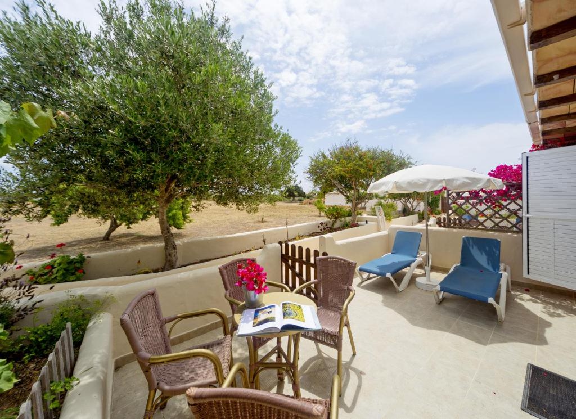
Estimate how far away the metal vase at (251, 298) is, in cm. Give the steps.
Edges: (246, 287), (246, 307)
Physical span ~ 22.0 cm
Span in the image = 307 - 287 = 20 px
Focal length ~ 220 px
Distance from the camera = focal length * physical span / span in the image = 220 * 22.0 / 20 = 242.0 cm
